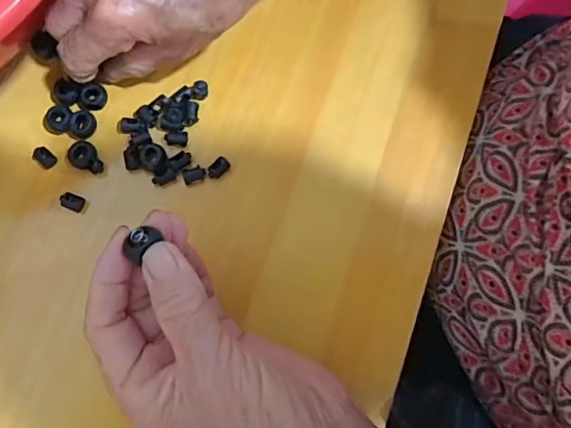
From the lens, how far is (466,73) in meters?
0.35

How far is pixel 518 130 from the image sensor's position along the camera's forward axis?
34.0 cm

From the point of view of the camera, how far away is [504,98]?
1.194 feet

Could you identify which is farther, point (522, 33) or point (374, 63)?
point (522, 33)

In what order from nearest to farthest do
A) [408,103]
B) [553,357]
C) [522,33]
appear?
[553,357] → [408,103] → [522,33]

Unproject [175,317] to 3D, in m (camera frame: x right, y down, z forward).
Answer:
(-0.047, 0.043, 0.219)

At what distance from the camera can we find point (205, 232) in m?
0.32

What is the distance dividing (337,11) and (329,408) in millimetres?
248

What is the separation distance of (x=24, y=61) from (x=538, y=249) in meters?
0.34

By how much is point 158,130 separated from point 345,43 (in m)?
0.14

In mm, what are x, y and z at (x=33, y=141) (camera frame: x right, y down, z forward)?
(-163, -47, 314)

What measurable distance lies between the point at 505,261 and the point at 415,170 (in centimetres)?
7.3

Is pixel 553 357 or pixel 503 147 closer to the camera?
pixel 553 357

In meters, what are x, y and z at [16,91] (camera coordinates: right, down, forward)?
(-0.179, -0.081, 0.318)

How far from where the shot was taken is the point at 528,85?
34.9 cm

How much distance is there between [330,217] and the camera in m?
0.33

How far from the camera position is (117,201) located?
0.32m

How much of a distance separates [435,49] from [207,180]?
0.17m

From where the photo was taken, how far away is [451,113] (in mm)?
342

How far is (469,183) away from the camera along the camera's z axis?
0.35 meters

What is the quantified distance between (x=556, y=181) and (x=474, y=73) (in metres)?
0.09

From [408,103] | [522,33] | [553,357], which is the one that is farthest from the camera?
[522,33]
